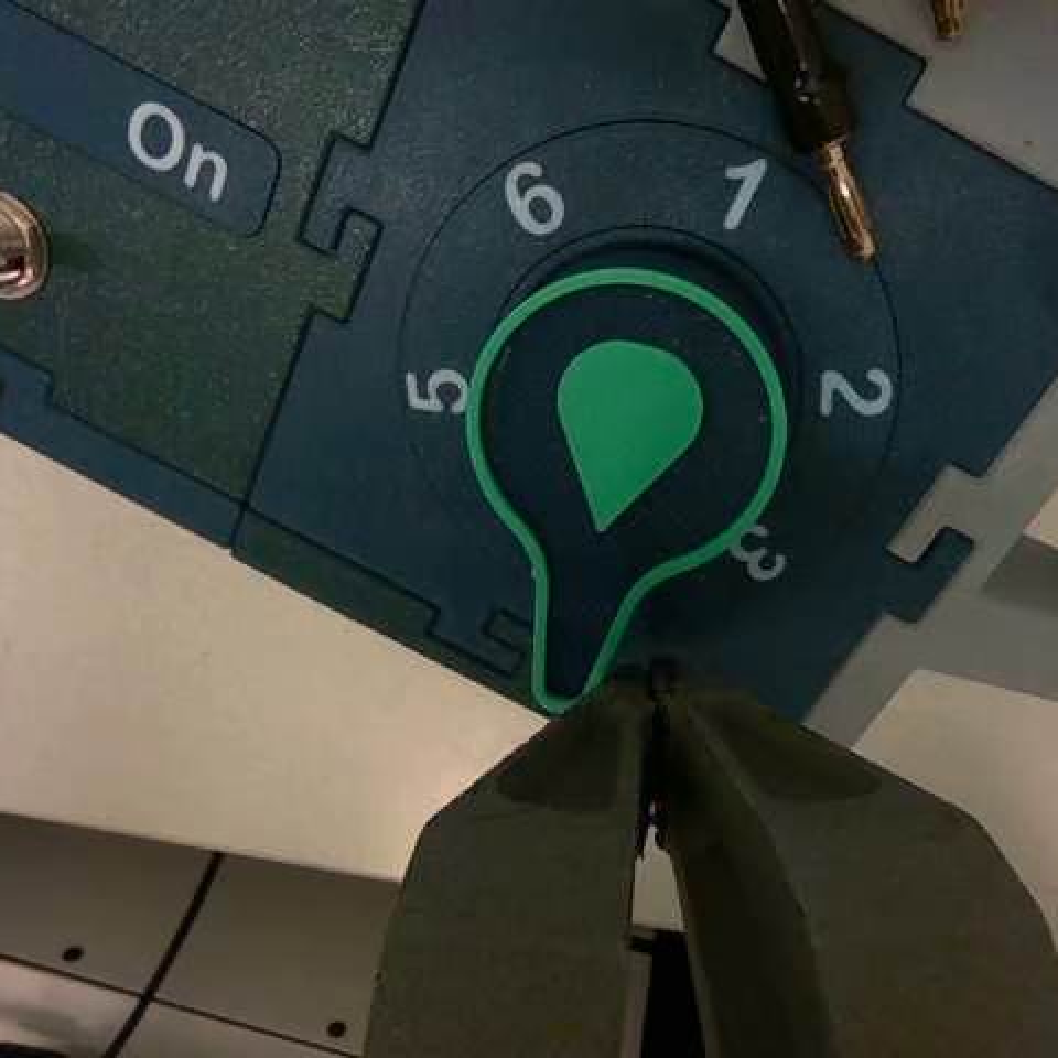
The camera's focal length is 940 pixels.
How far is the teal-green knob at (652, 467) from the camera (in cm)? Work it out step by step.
True size ≈ 4.0 cm
Edge pixels: (495, 511), (786, 431)
Size in pixels = √((786 − 495)² + (511 − 431)²) = 302 px
Depth = focal length × true size ÷ size in pixels = 940 × 4.0 ÷ 302 = 12.5 cm
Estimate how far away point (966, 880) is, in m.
0.07
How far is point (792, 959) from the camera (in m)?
0.07
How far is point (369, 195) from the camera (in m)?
0.13
